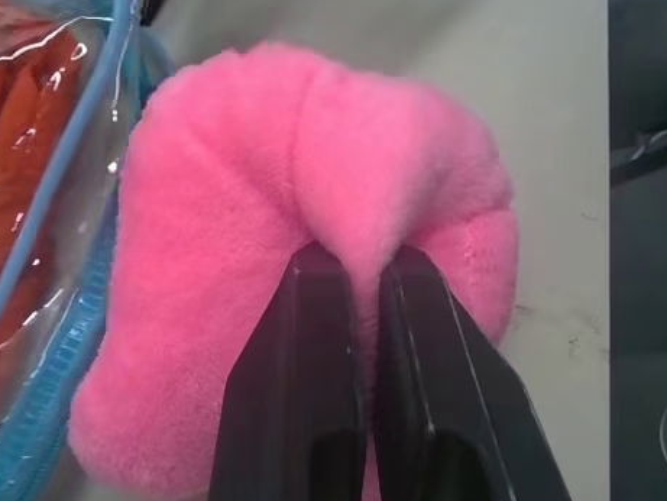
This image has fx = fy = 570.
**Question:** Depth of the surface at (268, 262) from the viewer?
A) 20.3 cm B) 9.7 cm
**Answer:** B) 9.7 cm

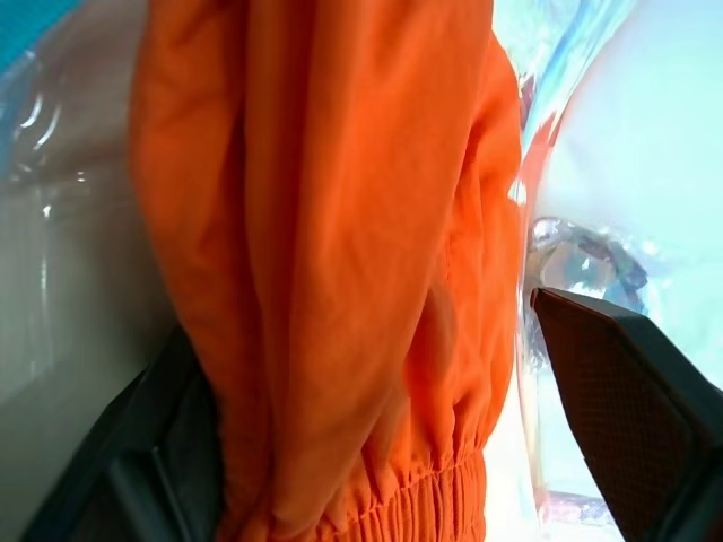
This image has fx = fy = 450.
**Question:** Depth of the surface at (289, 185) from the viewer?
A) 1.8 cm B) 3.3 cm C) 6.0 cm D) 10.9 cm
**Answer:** C) 6.0 cm

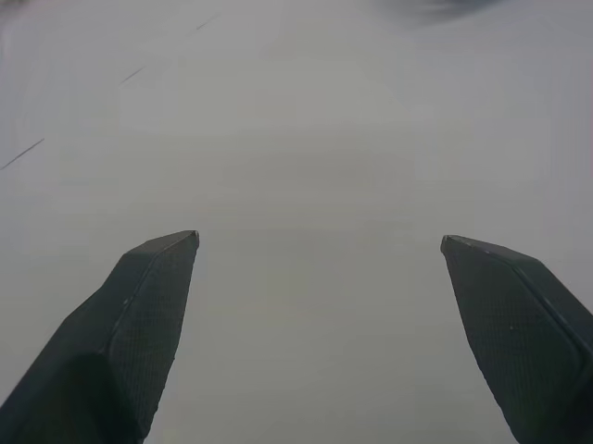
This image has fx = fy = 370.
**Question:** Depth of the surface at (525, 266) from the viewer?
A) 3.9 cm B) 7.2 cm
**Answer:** B) 7.2 cm

